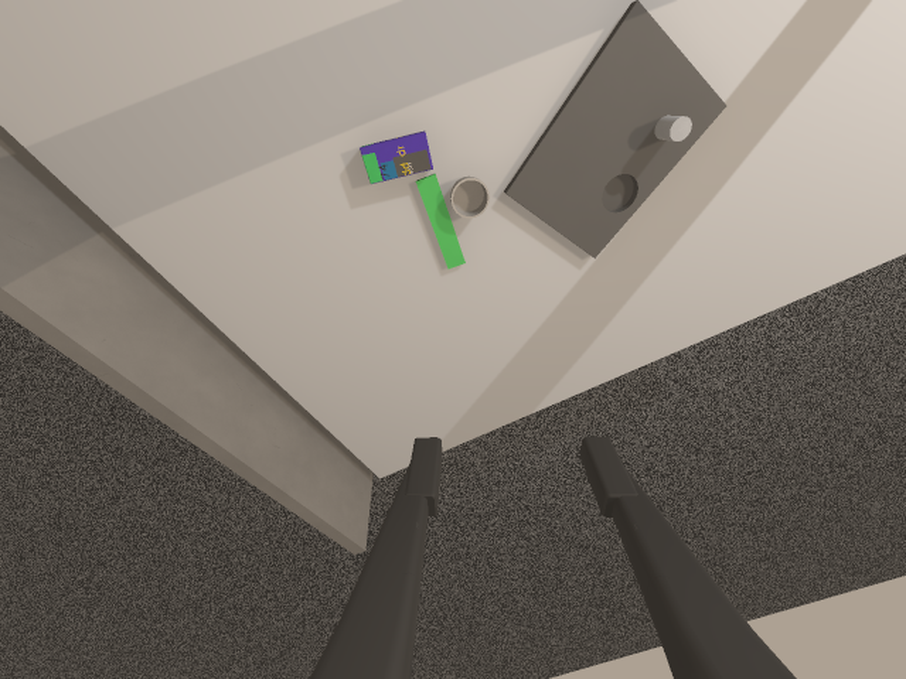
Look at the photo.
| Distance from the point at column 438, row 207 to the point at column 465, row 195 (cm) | 3.1 |
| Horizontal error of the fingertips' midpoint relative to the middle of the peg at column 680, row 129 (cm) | 23.6 |
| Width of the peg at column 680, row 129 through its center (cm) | 2.1 |
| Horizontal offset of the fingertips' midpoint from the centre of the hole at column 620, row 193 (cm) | 19.6 |
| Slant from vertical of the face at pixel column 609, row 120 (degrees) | 90 |
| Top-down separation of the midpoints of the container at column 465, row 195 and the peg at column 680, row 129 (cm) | 20.4 |
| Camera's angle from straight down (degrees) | 34 |
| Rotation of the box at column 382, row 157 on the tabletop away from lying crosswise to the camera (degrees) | 12 |
